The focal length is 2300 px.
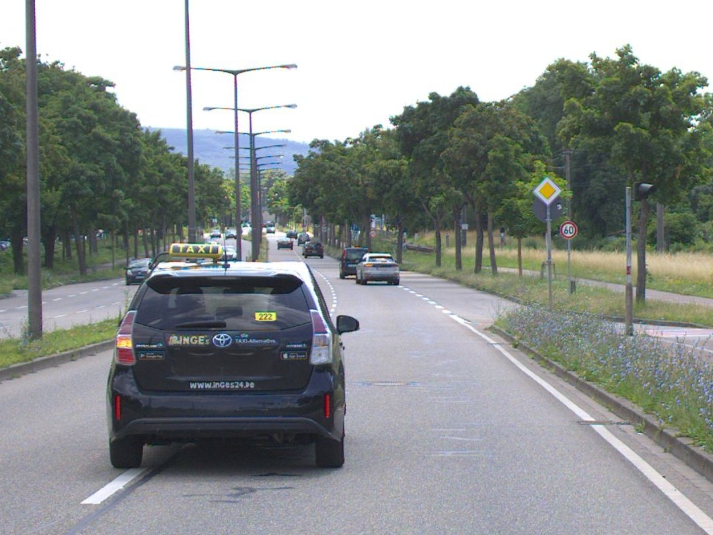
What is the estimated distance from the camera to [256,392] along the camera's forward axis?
52.5ft

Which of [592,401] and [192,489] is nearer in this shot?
[192,489]

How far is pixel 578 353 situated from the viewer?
114ft

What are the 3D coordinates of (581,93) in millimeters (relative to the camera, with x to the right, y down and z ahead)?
(7072, -5425, 72237)

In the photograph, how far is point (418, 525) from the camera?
13.6m

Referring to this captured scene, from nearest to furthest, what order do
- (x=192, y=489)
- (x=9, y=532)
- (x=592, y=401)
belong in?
(x=9, y=532) < (x=192, y=489) < (x=592, y=401)

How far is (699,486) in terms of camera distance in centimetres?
1596

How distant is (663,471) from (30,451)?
536 centimetres

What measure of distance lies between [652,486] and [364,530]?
3266 millimetres

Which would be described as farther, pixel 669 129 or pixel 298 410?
pixel 669 129

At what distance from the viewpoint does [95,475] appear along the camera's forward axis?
55.7 ft

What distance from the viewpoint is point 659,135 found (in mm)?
69111

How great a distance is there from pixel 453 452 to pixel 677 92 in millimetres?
52422

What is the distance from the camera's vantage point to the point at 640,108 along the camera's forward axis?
70.7 meters

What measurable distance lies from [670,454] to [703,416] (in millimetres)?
883

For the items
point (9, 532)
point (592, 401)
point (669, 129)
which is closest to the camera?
point (9, 532)

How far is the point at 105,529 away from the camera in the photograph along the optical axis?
1343 cm

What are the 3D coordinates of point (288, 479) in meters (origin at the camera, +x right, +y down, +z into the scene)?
(-0.49, 1.50, 16.46)

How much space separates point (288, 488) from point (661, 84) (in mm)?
55877

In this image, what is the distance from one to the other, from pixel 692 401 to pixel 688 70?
51225 mm

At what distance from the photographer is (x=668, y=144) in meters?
69.7

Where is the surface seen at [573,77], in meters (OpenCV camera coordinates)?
(6.80, -5.93, 72.23)

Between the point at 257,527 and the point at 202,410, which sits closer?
the point at 257,527
